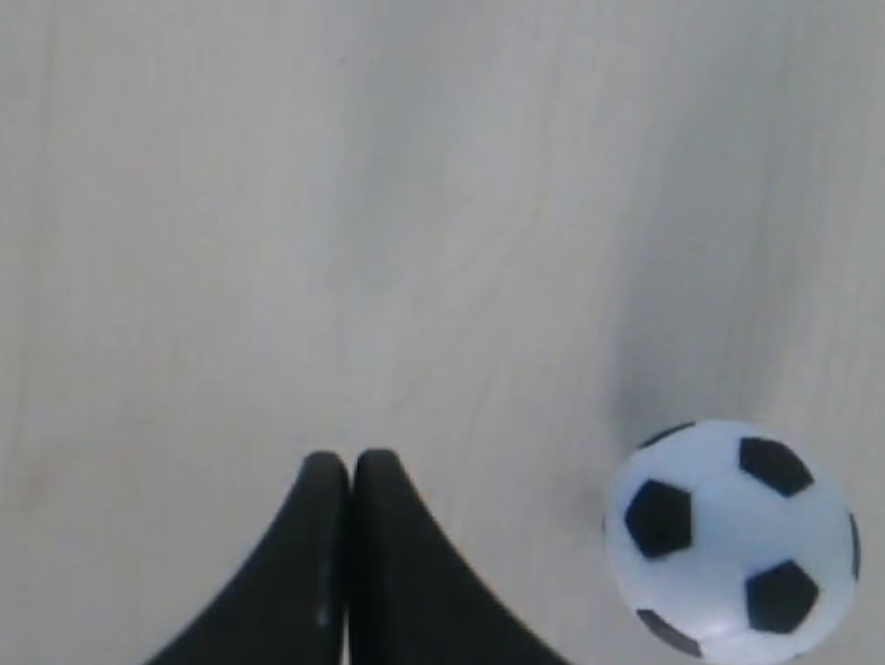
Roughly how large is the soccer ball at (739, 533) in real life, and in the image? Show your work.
Real size ~ 3.1 cm
Edges: (652, 632), (806, 460)
Apparent size = sqrt((806 - 652)**2 + (632 - 460)**2) = 231 px
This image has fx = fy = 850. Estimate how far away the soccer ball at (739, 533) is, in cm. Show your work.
Distance from the camera = focal length * real size / apparent size = 850 * 3.1 / 231 = 11.4 cm
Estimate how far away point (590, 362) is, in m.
0.14
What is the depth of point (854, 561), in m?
0.11
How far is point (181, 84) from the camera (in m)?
0.13
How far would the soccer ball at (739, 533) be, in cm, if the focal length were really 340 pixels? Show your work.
Distance from the camera = focal length * real size / apparent size = 340 * 3.1 / 231 = 4.6 cm
